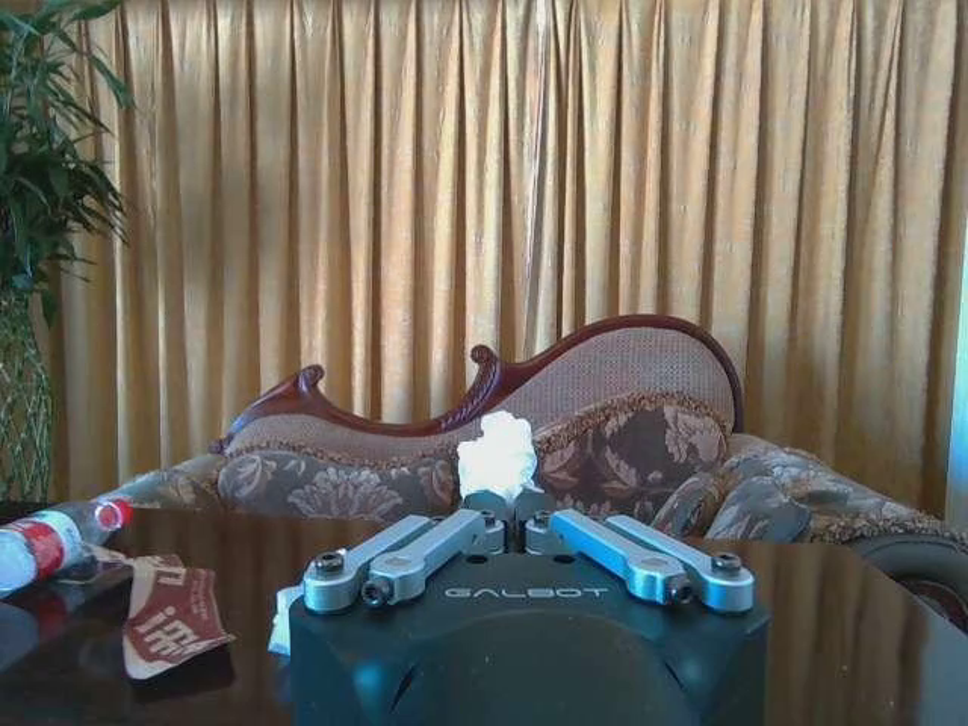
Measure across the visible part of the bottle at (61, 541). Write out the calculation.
Real size: about 5.8 cm
Edges: (48, 509), (71, 565)
Size in the image = sqrt((71 - 48)^2 + (565 - 509)^2) = 61 px
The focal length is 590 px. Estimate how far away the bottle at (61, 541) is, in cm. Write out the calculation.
Depth = focal length * real size / size in the image = 590 * 5.8 / 61 = 56.1 cm
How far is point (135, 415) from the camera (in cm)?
256.8
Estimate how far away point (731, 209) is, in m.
2.35
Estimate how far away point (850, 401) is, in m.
2.36
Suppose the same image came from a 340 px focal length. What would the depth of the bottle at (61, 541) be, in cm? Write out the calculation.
Depth = focal length * real size / size in the image = 340 * 5.8 / 61 = 32.3 cm
